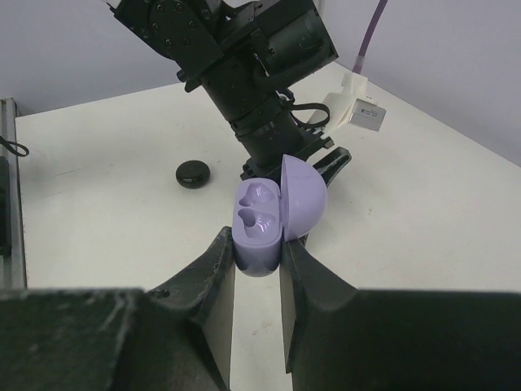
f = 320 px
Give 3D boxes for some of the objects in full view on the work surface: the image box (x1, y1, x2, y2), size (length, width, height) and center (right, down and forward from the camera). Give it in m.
1. black round puck: [176, 160, 210, 189]; [0.046, 0.039, 0.020]; [-0.097, -0.027, 0.457] m

